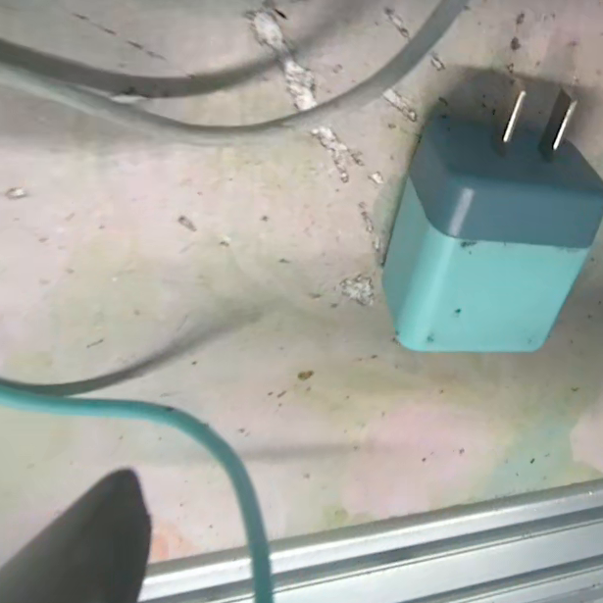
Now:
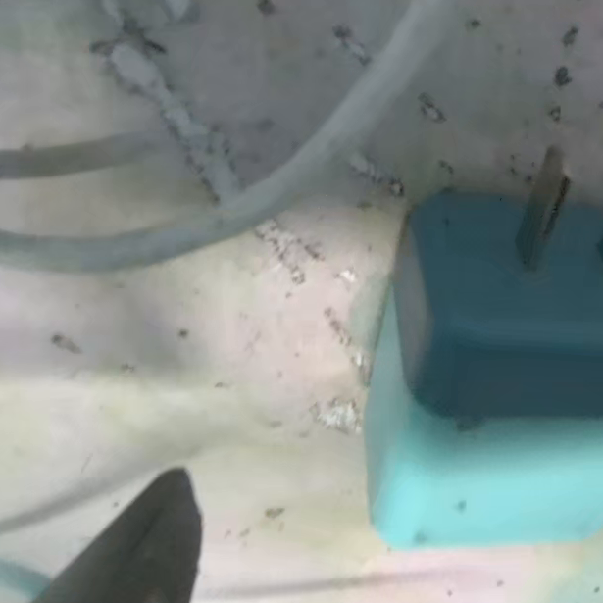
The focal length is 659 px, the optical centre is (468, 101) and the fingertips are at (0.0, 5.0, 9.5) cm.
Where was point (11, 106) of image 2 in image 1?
[188, 49]
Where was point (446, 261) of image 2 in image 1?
[448, 147]
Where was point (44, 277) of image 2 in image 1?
[184, 170]
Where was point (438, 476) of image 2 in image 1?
[445, 282]
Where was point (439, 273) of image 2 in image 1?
[446, 152]
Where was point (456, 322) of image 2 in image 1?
[458, 175]
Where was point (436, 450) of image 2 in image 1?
[446, 260]
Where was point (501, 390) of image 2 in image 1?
[486, 221]
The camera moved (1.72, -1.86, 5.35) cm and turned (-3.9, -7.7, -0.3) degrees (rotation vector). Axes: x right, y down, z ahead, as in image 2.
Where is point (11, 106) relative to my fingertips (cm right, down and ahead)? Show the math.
In image 1: (188, 49)
Lens distortion: small
With the camera's turn undone = (188, 49) rotated by (3.9, 7.7, 0.3) degrees = (286, 6)
Disparity in x = 286 - 11 = 275 px
Pixels from centre = 286 - 468 = -182 px
Depth = (focal length * move right - pixels from centre * move ahead) / disparity = (659 * 1.72 - (-182) * 5.35) / 275 = (1133.48 - (-973.7)) / 275 = 2107.18 / 275 = 7.7 cm
Right of the camera = (x - centre x) * depth / focal length = (11 - 468) * 7.7 / 659 = -5.3 cm
Down from the camera = (y - centre y) * depth / focal length = (106 - 101) * 7.7 / 659 = 0.1 cm
From the fingertips = (right, down, depth) - fingertips = (-5.3, 0.1, 7.7) - (0.0, 5.0, 9.5) = (-5.3, -4.9, -1.8) cm
Between the fingers? no
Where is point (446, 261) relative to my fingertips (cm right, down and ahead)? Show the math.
In image 1: (448, 147)
Lens distortion: small
With the camera's turn undone = (448, 147) rotated by (3.9, 7.7, 0.3) degrees = (537, 102)
Disparity in y = 102 - 261 = -159 px
Pixels from centre = 102 - 101 = 1 px
Depth = (focal length * move down - pixels from centre * move ahead) / disparity = (659 * (-1.86) - 1 * 5.35) / (-159) = (-1225.74 - 5.35) / (-159) = -1231.09 / (-159) = 7.7 cm
Right of the camera = (x - centre x) * depth / focal length = (446 - 468) * 7.7 / 659 = -0.3 cm
Down from the camera = (y - centre y) * depth / focal length = (261 - 101) * 7.7 / 659 = 1.9 cm
From the fingertips = (right, down, depth) - fingertips = (-0.3, 1.9, 7.7) - (0.0, 5.0, 9.5) = (-0.3, -3.1, -1.8) cm
Between the fingers? no
